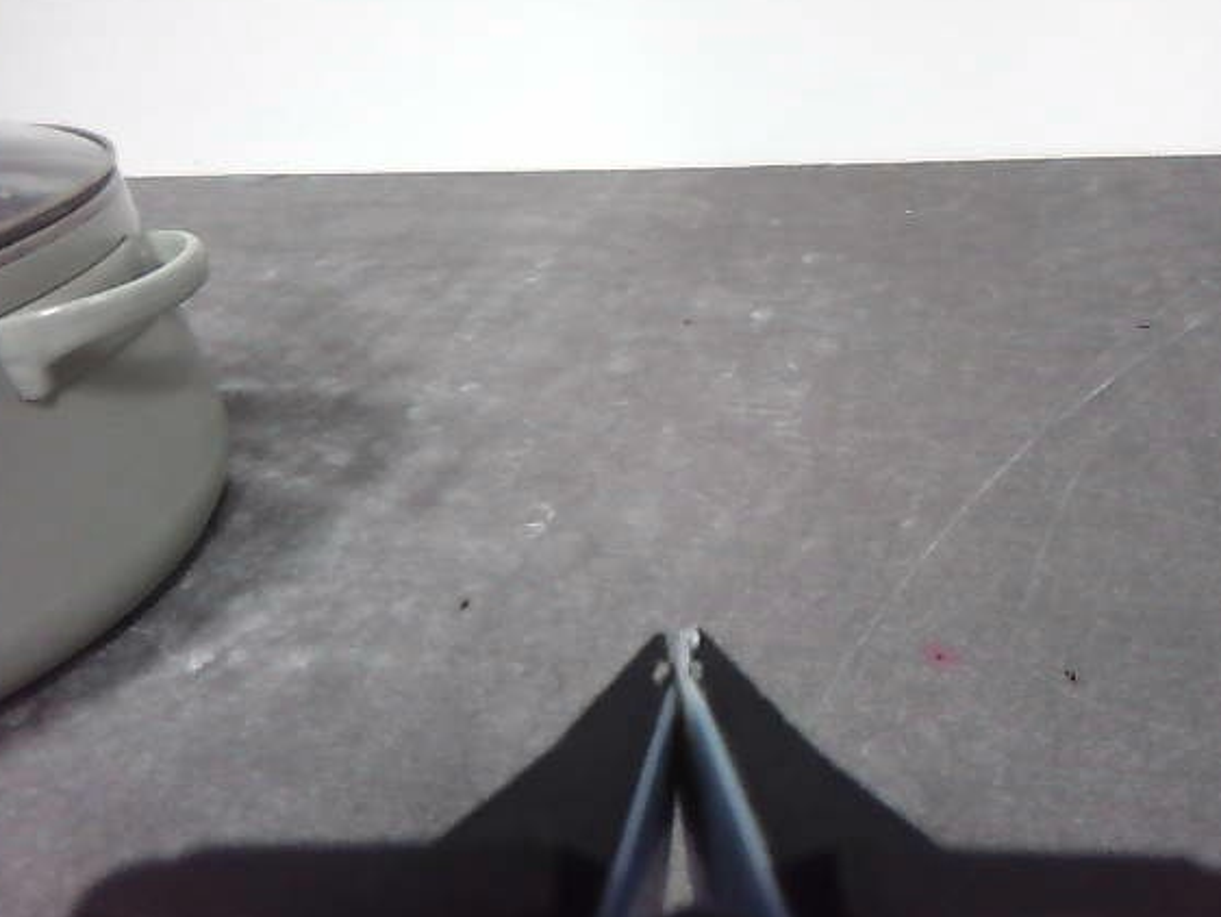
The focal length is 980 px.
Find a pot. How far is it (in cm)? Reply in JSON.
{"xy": [101, 429], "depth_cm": 29.9}
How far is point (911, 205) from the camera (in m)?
0.65
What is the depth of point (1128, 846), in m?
0.24
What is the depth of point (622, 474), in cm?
40.2
